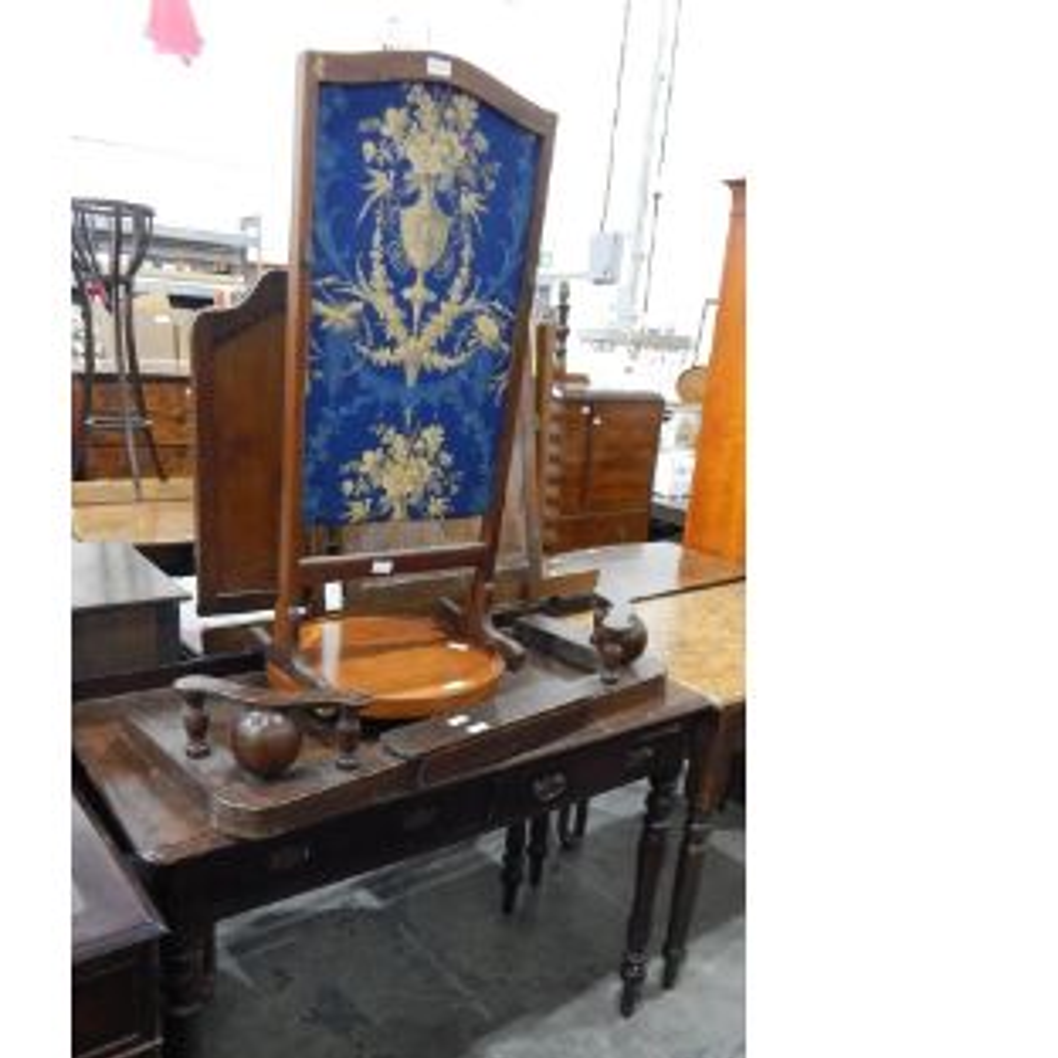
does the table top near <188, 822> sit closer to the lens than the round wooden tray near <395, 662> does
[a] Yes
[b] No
[a] Yes
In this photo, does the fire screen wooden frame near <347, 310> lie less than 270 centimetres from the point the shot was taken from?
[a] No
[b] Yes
[b] Yes
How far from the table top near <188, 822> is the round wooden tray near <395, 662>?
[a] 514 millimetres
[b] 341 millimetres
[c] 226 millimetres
[a] 514 millimetres
